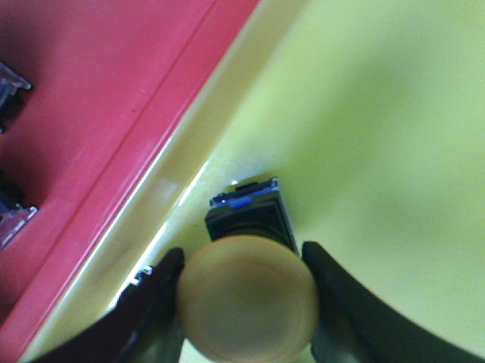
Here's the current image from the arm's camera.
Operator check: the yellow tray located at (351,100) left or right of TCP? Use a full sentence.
In the photo, the yellow tray is found to the right of the gripper.
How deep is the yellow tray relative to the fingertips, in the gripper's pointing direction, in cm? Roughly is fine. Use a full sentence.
Measured along the approach axis, the fingertips are short of the yellow tray by 8 cm.
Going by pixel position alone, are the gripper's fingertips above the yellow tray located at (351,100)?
No.
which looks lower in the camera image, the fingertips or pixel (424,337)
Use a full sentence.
In the camera image, pixel (424,337) appears lower than the fingertips.
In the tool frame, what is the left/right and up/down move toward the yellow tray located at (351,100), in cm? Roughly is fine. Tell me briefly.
You'd move 5 cm right and 4 cm up.
